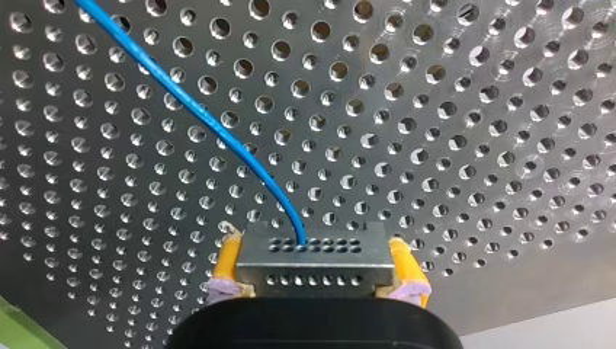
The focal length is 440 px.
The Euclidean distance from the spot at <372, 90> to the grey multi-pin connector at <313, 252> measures 4.7 inches.
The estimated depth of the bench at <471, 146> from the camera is 8.9 inches.
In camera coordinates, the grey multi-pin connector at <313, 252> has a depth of 4.5 inches.
